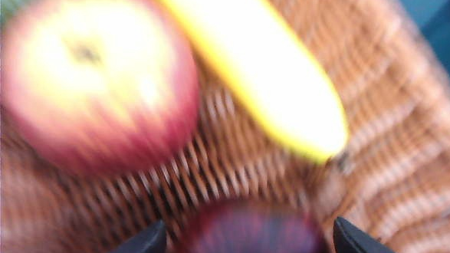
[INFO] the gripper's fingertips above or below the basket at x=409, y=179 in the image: below
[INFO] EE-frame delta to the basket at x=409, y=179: 0.068 m to the right / 0.003 m up / 0.033 m forward
